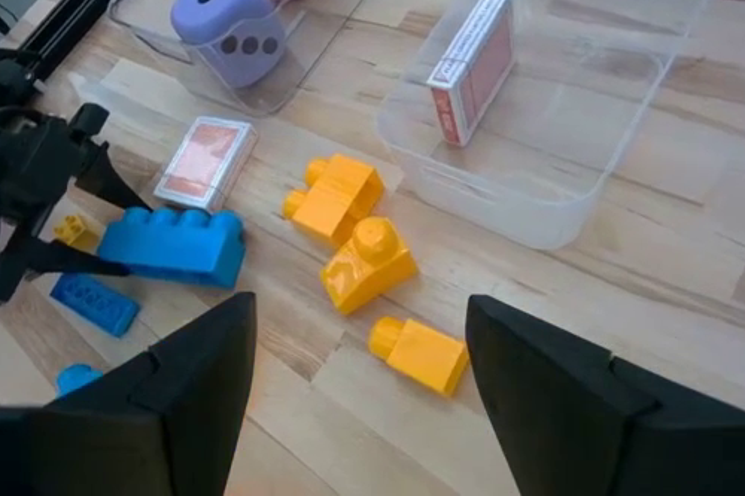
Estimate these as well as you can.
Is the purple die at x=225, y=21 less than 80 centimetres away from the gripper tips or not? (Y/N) Y
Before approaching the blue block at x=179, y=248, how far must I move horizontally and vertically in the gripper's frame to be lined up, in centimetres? left by 12.3 centimetres, down by 9.5 centimetres
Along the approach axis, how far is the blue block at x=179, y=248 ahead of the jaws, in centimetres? about 26.3 centimetres
